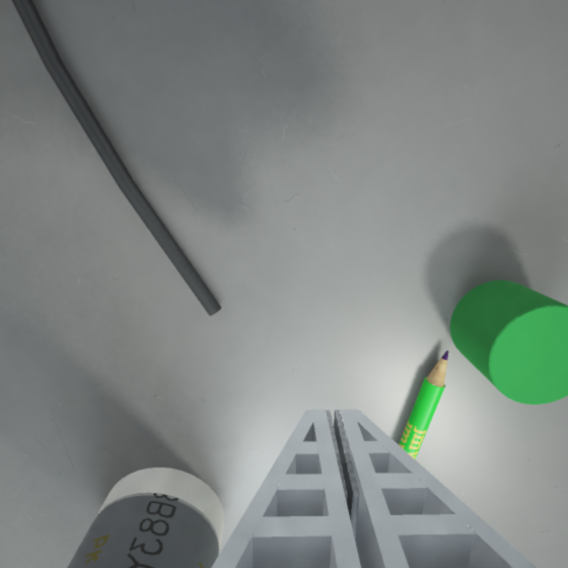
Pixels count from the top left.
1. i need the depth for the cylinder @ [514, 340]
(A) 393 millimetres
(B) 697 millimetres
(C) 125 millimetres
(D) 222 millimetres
C
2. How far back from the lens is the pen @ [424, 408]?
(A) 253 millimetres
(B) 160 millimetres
B
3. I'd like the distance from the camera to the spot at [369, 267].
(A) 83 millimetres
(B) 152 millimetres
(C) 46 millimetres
B
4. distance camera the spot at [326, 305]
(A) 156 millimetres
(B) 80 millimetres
A
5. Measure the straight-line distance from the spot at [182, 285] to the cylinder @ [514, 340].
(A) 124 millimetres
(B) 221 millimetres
A
